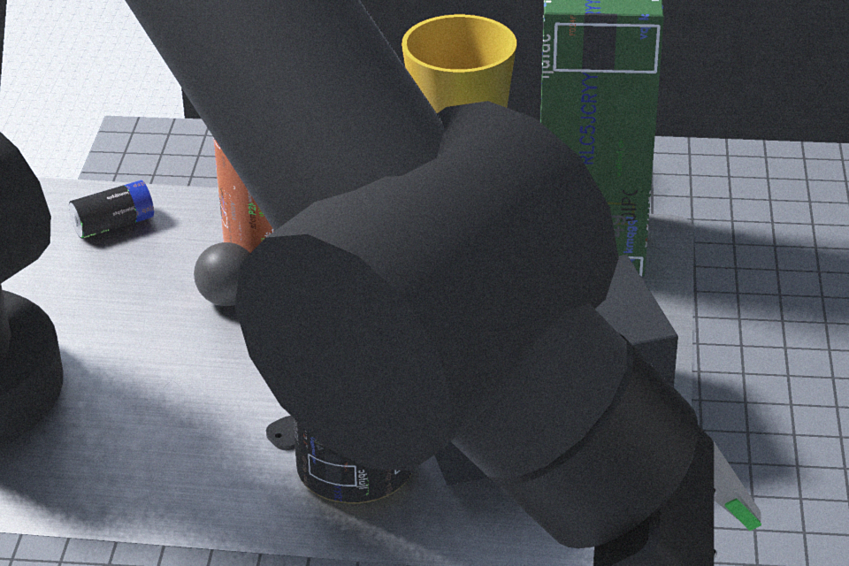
depth from camera for the ball @ (219, 272)
Give it in meters.
Answer:
About 1.136 m.
depth from camera for pixel (10, 34)
Give it in meters.
Answer:
About 2.833 m.
depth from camera for the box @ (607, 101)
Give it in meters.
Answer:
About 1.105 m.
depth from camera for the battery @ (111, 209)
Give it in meters.
Answer:
About 1.213 m.
depth from camera for pixel (411, 33)
Give it in meters.
Answer:
About 1.239 m.
depth from camera for pixel (154, 495)
Give it in meters.
Answer:
About 1.027 m.
